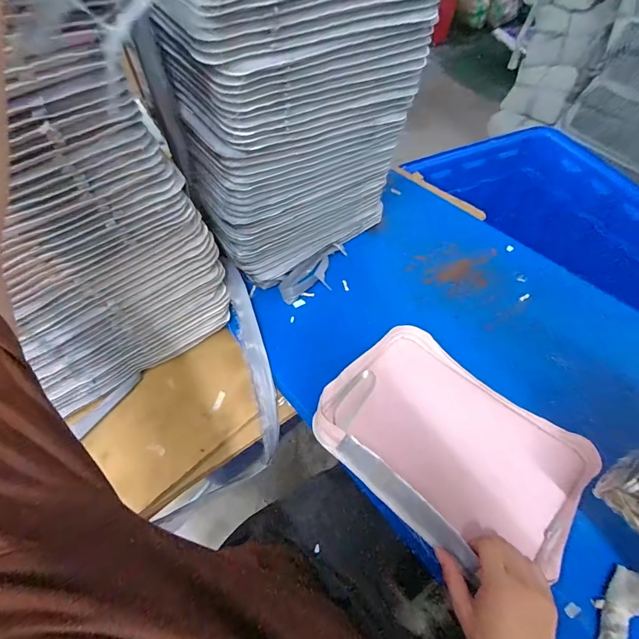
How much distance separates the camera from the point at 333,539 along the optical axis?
1.720 ft

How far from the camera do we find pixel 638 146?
1573 millimetres

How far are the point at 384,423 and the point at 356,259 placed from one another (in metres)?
0.34

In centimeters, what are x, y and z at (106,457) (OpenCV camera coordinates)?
(-29.0, 18.9, 51.3)

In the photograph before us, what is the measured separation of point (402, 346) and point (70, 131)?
486mm

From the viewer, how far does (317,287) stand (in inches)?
27.35

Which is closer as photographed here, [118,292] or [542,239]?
[118,292]

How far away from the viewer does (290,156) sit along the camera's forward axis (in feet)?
1.65

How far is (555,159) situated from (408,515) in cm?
126.9

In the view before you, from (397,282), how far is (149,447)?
19.43 inches

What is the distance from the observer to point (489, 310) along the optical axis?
2.206ft

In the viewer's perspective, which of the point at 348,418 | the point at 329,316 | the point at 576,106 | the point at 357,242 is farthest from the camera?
the point at 576,106

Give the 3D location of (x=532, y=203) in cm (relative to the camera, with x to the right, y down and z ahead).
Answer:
(72.0, -39.1, 127.3)

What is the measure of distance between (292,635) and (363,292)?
0.50 metres

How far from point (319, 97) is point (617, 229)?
3.763 feet

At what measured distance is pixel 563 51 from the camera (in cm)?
167.8

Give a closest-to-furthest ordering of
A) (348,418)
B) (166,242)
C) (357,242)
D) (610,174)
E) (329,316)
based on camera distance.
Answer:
(166,242)
(348,418)
(329,316)
(357,242)
(610,174)

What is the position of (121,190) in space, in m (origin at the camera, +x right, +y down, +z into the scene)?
(-0.203, -0.132, 0.386)

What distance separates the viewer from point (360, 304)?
26.93 inches

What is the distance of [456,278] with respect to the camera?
2.315 ft

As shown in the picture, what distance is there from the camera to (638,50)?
1.42 meters

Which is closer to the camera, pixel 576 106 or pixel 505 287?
pixel 505 287

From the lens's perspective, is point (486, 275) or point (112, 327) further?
point (486, 275)
